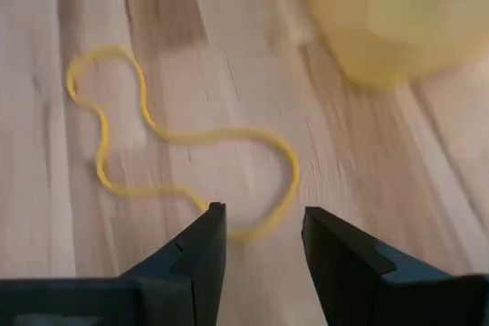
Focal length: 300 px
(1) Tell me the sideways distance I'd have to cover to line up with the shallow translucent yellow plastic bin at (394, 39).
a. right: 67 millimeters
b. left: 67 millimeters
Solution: a
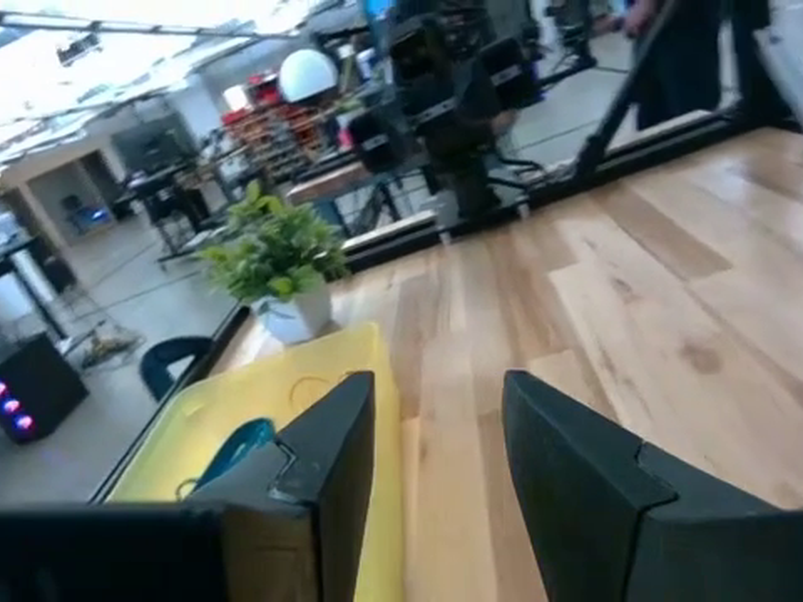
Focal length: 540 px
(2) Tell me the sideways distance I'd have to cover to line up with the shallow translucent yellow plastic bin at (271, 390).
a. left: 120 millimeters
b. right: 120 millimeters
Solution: a
